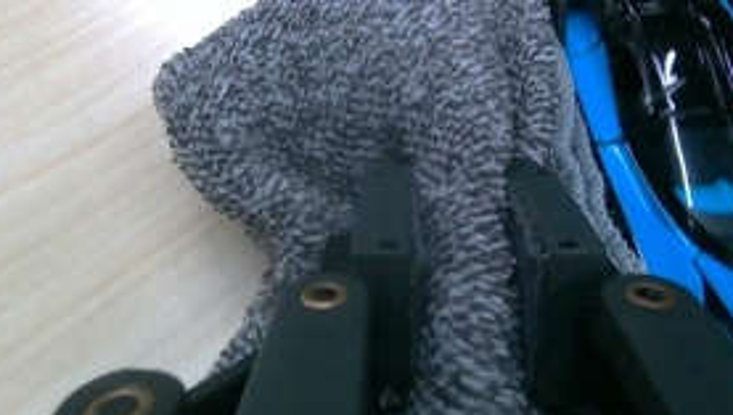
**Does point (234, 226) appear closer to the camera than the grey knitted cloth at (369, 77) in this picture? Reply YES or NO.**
NO

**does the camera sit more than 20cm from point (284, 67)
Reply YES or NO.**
NO

